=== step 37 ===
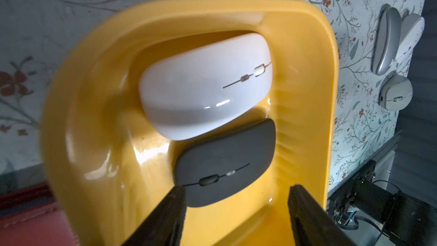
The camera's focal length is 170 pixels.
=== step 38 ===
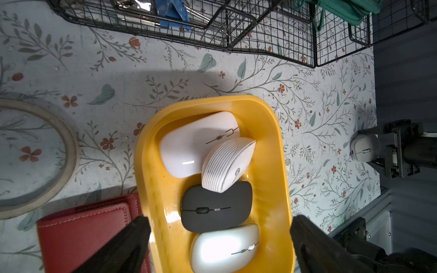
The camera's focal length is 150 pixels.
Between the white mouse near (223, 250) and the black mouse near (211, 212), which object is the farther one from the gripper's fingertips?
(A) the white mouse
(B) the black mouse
(A) the white mouse
